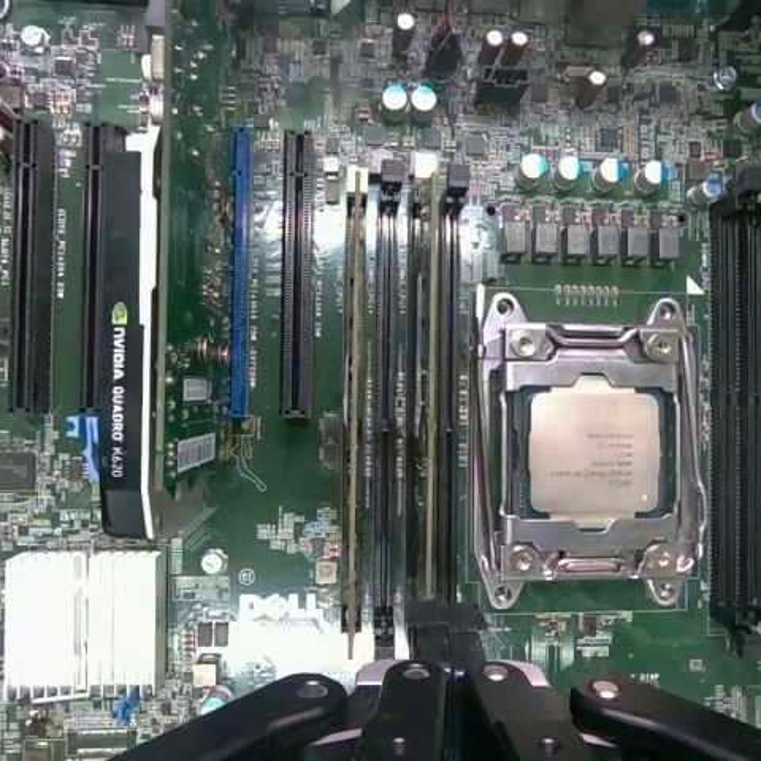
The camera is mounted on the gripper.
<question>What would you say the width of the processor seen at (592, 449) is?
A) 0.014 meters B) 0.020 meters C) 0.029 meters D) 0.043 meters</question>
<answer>D) 0.043 meters</answer>
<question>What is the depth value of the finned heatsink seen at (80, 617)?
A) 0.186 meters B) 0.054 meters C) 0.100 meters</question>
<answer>A) 0.186 meters</answer>
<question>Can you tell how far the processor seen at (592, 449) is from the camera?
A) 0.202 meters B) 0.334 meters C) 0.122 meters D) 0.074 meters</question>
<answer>A) 0.202 meters</answer>
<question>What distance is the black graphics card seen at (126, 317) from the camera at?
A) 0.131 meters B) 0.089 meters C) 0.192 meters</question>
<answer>A) 0.131 meters</answer>
